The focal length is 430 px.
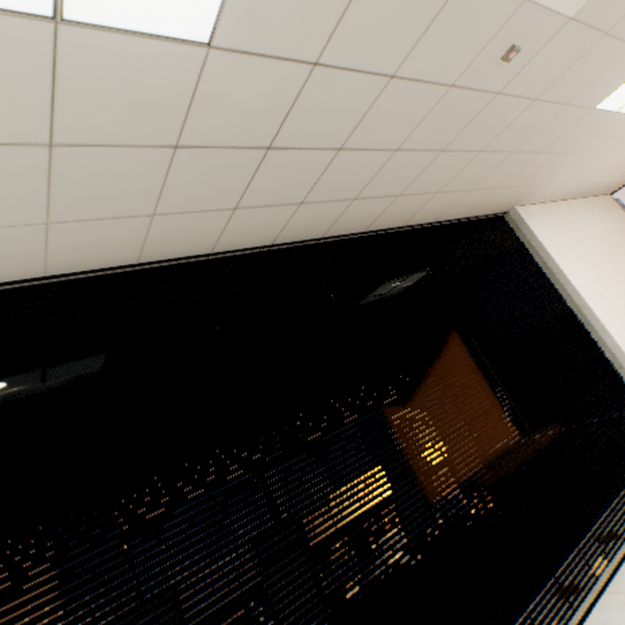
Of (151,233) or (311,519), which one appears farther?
(311,519)

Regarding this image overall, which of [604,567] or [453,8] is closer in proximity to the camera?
[453,8]

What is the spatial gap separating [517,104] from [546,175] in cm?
208

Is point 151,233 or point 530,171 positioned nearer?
point 151,233

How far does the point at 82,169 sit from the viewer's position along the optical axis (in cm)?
171

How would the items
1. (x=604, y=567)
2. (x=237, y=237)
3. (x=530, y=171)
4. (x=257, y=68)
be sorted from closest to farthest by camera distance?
(x=257, y=68)
(x=237, y=237)
(x=604, y=567)
(x=530, y=171)

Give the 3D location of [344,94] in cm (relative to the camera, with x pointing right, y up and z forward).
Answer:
(15, 107, 202)

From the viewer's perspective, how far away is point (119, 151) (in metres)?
1.71

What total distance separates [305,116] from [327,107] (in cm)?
13

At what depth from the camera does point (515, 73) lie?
2.54 m

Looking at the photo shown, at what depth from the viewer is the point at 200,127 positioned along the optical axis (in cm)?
179

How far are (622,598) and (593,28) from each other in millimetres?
3524

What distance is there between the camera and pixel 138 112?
1571mm

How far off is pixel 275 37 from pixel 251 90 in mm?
251

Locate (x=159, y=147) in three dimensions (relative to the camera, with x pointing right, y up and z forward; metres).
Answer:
(-0.67, 0.73, 1.79)

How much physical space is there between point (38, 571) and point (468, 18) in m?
3.08

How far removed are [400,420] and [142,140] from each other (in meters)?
2.44

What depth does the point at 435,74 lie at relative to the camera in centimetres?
220

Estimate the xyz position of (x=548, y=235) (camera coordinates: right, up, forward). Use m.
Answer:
(2.83, 0.97, 5.30)

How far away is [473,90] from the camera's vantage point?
8.22 feet

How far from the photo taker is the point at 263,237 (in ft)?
9.93

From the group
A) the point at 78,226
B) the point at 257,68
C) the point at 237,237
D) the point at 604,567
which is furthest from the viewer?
the point at 604,567

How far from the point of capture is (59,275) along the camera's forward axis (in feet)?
7.65
